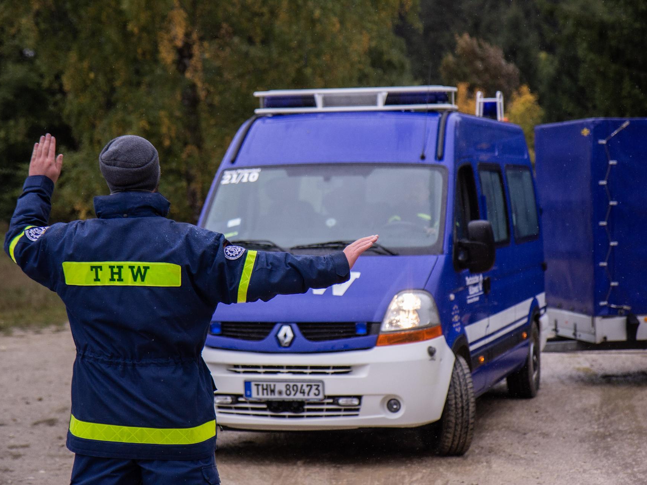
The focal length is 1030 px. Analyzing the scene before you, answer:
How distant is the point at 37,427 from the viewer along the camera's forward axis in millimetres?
8565

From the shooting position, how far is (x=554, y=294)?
11.0 m

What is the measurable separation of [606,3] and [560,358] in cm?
1554

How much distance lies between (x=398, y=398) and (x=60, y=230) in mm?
3429

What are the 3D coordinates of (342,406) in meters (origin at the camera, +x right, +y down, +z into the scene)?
(0.12, 1.03, 6.48)

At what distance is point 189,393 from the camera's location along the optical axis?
11.1ft

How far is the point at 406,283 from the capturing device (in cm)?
657

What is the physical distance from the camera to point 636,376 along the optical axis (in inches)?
430

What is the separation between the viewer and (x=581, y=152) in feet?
33.8

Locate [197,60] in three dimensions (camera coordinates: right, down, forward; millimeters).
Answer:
(-2039, -2945, 16719)

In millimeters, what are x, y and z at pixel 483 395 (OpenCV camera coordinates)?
(1543, 1472, 9911)

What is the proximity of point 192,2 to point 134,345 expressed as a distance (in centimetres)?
1363

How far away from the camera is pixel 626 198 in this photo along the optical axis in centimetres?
1013

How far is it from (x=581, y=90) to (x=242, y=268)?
4010 cm

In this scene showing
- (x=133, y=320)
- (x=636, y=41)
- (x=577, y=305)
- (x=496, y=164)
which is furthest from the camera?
(x=636, y=41)

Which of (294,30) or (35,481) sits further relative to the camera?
(294,30)

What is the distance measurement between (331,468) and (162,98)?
10.8 metres

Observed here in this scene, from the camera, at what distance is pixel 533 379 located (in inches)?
378

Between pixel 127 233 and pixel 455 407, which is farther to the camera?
pixel 455 407

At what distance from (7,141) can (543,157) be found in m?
26.7

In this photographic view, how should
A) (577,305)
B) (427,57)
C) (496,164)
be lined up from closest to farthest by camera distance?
(496,164) → (577,305) → (427,57)

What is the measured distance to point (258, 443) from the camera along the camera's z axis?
7750mm
